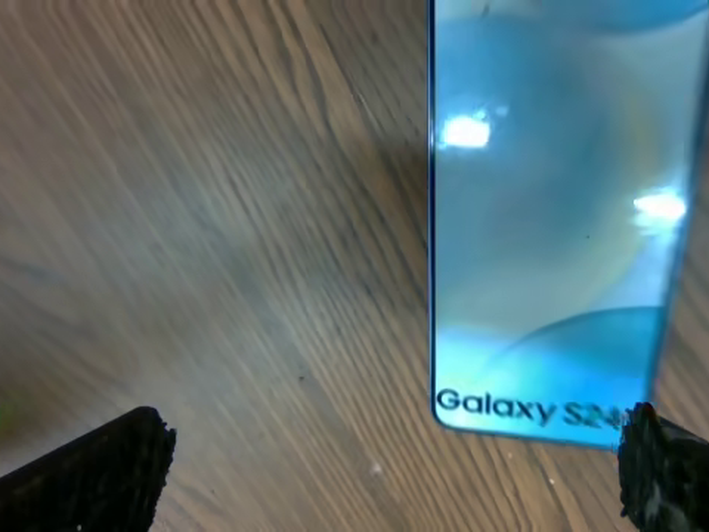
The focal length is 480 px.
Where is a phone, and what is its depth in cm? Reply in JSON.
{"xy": [569, 80], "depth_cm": 13.3}
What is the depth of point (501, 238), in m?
0.153
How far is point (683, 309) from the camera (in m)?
0.157
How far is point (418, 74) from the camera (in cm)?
15.0
